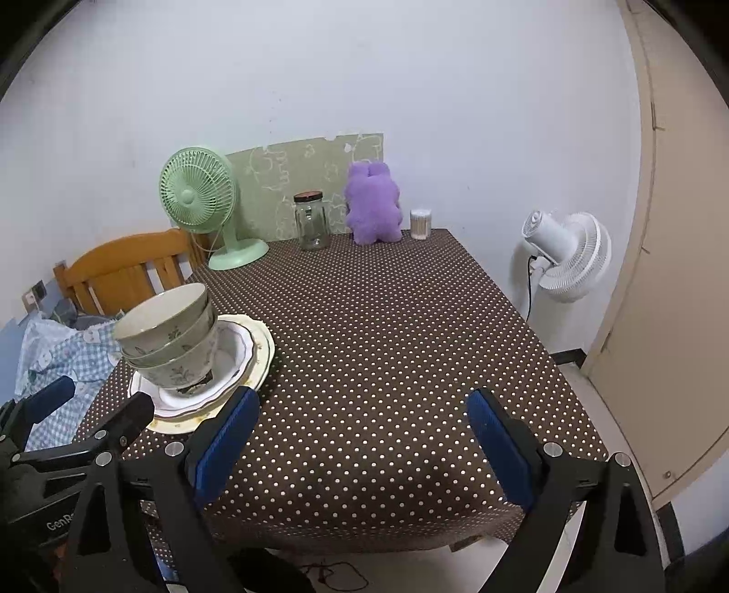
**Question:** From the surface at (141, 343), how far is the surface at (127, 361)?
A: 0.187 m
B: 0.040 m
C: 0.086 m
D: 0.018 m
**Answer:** B: 0.040 m

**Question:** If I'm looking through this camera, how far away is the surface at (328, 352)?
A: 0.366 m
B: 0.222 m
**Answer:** A: 0.366 m

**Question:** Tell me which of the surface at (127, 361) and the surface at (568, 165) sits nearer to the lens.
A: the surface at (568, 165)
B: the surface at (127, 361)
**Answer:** B: the surface at (127, 361)

